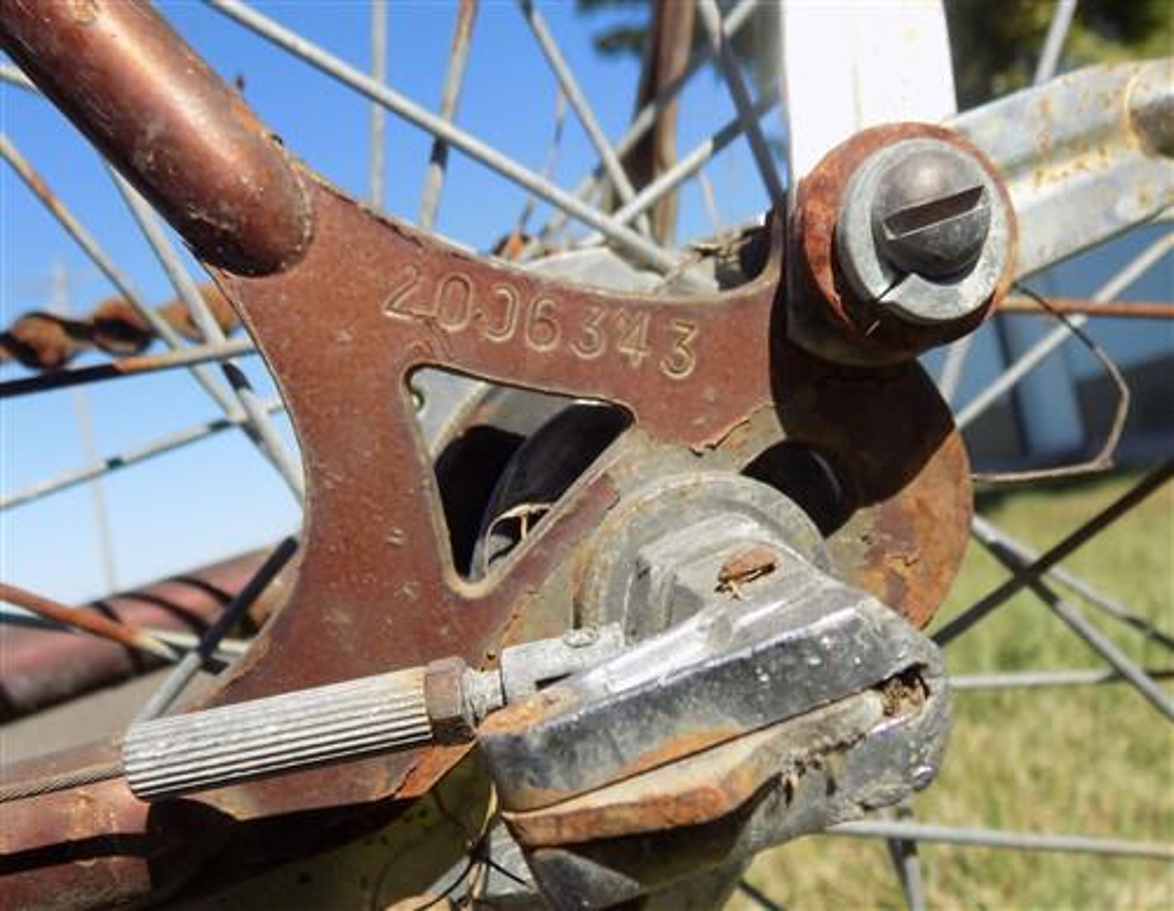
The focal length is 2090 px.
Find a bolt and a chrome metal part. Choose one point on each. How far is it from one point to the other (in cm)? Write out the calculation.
Bolt: at (930, 212), depth: about 15.6 cm
Chrome metal part: at (343, 717), depth: about 14.3 cm
Gap in the image plane: about 5.5 cm
Depth gap = 15.6 - 14.3 = 1.3 cm
Total distance = sqrt(gap in the image plane^2 + depth gap^2) = sqrt(5.5^2 + 1.3^2) = 5.7 cm
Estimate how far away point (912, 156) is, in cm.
15.8
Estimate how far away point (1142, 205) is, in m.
0.172
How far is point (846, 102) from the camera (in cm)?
17.1
